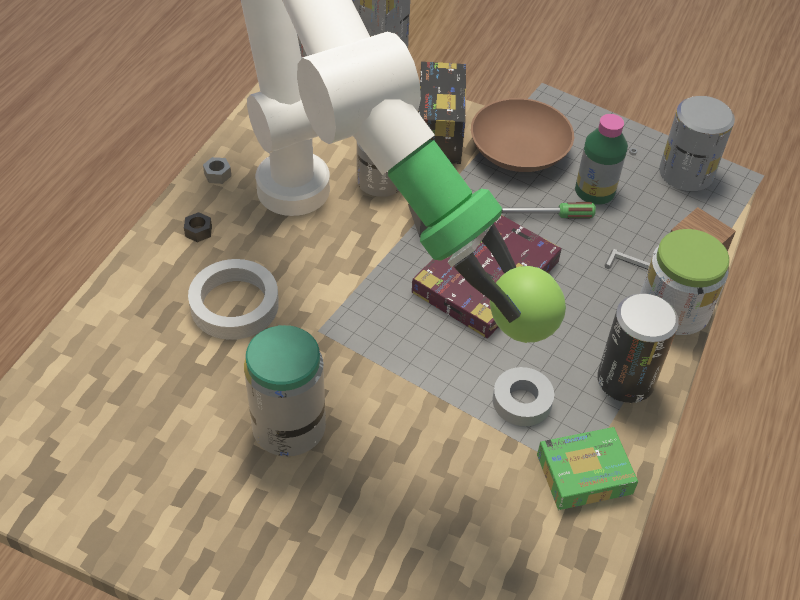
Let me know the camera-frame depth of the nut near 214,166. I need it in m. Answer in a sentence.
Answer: The nut near 214,166 sits about 1.40 m away.
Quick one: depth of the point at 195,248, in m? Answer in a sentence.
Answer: The point at 195,248 sits about 1.31 m away.
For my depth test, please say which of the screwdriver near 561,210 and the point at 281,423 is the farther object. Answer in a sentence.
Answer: The screwdriver near 561,210 is the farther one.
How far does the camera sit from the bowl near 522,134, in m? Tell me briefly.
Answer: Looks like 1.46 m.
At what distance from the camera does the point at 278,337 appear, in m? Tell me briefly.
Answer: 1.05 m, roughly.
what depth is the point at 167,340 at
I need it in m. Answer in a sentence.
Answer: Its depth is about 1.22 m.
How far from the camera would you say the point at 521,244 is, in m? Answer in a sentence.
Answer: That's 1.30 m.
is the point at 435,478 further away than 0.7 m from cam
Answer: yes
